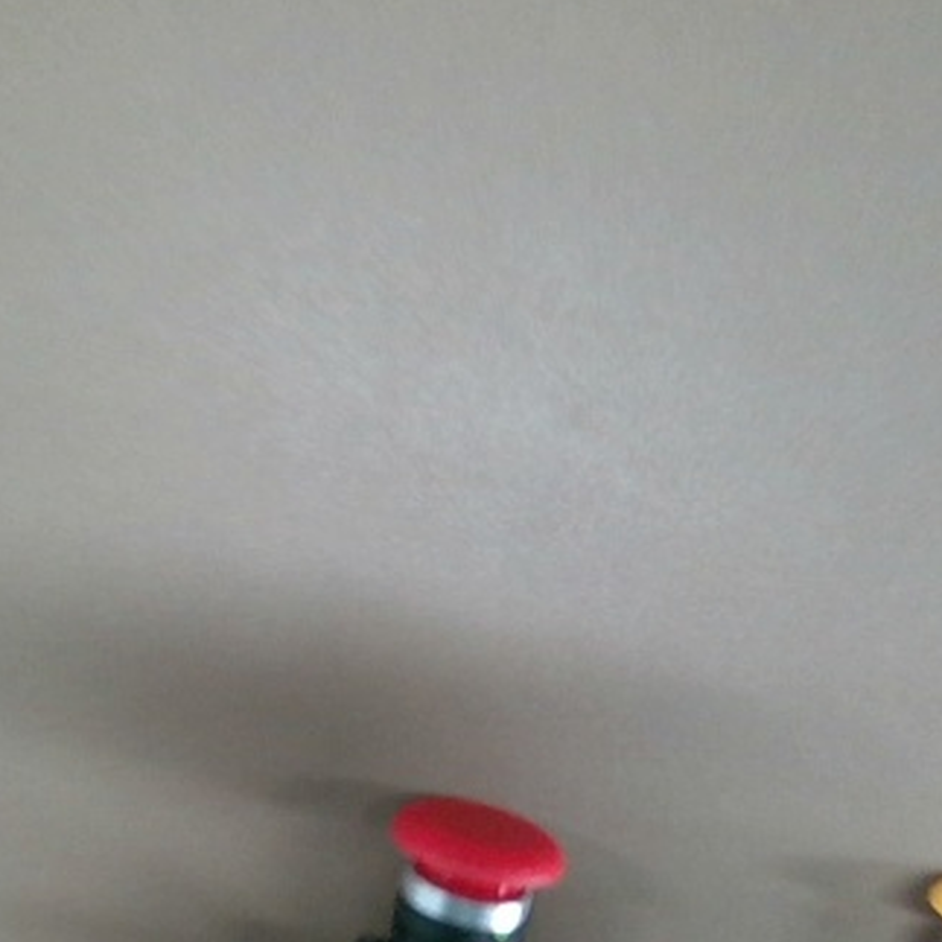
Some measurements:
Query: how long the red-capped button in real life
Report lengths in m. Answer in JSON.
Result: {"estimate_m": 0.039}
